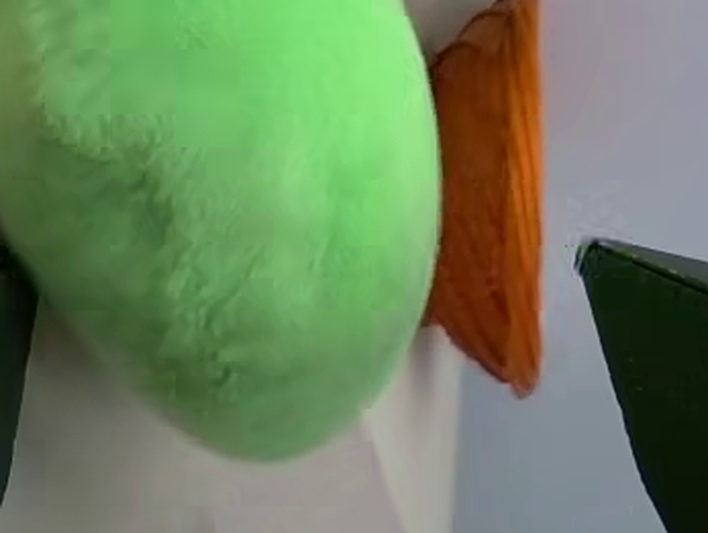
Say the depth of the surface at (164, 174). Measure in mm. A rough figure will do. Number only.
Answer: 72
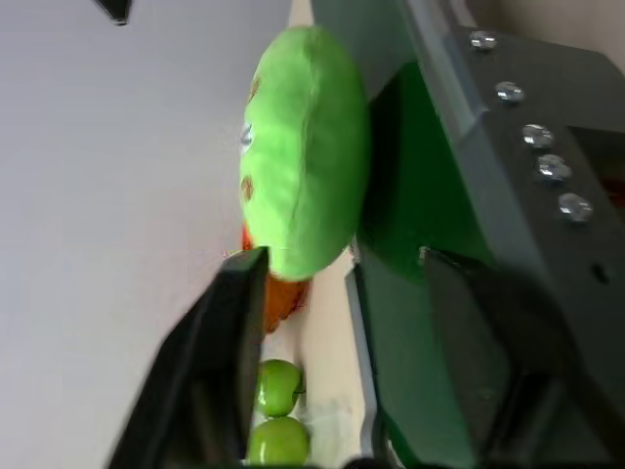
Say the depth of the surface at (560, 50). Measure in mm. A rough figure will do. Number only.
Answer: 132
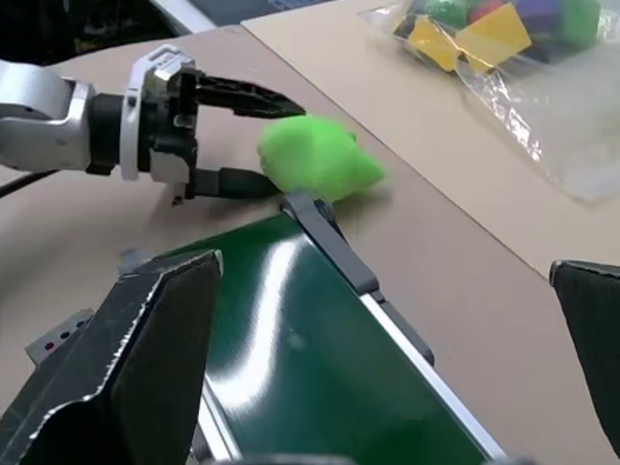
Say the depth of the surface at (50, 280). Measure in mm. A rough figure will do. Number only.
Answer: 362
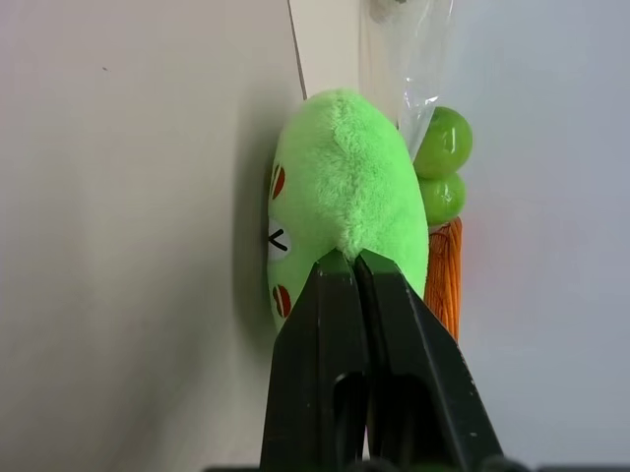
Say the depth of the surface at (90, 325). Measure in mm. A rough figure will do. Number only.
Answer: 80
